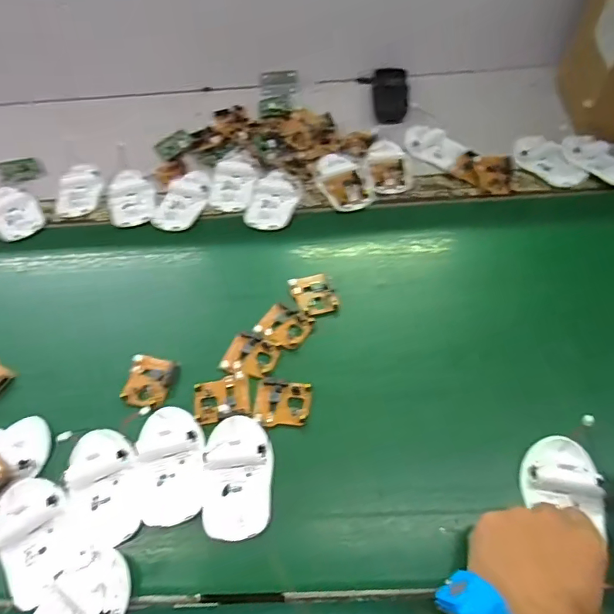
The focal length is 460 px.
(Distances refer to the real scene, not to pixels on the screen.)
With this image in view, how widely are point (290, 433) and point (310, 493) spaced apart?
58 millimetres

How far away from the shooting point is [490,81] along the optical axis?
0.777m

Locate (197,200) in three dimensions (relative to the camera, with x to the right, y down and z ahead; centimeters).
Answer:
(-14.0, -13.7, 59.1)

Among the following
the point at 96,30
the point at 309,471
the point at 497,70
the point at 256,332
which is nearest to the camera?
the point at 309,471

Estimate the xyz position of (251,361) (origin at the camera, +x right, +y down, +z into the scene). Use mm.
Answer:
(-55, 53, 456)

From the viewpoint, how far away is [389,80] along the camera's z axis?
0.701 metres

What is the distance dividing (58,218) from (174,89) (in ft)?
0.969

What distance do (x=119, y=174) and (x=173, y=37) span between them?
280 mm

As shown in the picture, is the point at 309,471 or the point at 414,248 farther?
the point at 414,248

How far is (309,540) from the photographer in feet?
1.310

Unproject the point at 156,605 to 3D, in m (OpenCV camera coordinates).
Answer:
(-0.114, 0.227, 0.352)

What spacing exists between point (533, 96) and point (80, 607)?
88.1 centimetres

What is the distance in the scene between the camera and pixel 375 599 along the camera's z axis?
347mm

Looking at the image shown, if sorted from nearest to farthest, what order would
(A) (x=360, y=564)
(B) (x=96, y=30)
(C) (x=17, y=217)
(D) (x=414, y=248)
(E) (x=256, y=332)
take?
1. (A) (x=360, y=564)
2. (E) (x=256, y=332)
3. (D) (x=414, y=248)
4. (C) (x=17, y=217)
5. (B) (x=96, y=30)

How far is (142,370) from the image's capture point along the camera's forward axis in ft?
1.523

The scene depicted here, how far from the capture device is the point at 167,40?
732mm

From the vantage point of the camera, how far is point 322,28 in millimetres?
734

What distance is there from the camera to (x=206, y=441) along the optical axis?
418 millimetres

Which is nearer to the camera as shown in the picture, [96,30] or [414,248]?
[414,248]

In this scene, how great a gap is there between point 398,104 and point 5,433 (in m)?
0.652

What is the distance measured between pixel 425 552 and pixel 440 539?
0.052 feet

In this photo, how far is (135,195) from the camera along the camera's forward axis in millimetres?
606

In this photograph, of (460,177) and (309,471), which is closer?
(309,471)
